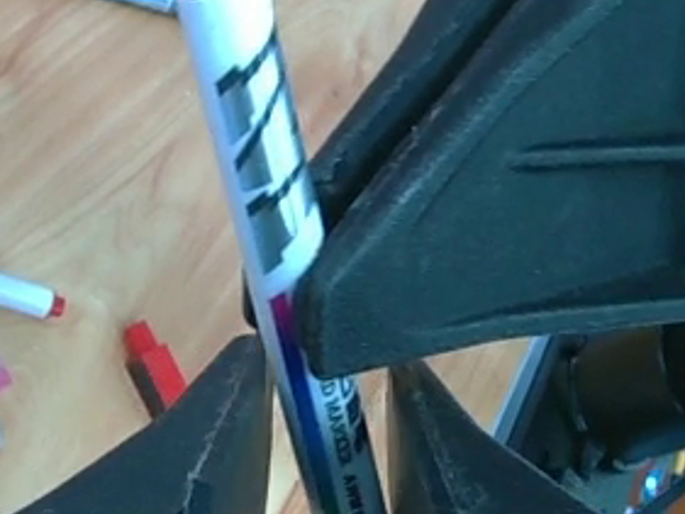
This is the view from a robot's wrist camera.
Question: Point x=401, y=98 or point x=198, y=49: which one is farther away from the camera? Return JSON.
Answer: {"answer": "point x=401, y=98"}

Question: What is the depth value of point x=354, y=264, in millimetres? Return JSON.
Answer: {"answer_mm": 111}

Question: I want to know how far point x=491, y=191 is from the camera. Report lengths in millimetres. Return JSON.
Answer: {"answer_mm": 120}

Question: Estimate the distance from the camera to point x=444, y=23. Report lengths in millimetres. Return JSON.
Answer: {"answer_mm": 130}

Question: Camera-to-point x=340, y=225 range, in millimetres? Return JSON.
Answer: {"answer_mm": 114}

Question: Find the depth of point x=581, y=154. Report lengths in millimetres. Return JSON.
Answer: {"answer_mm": 126}

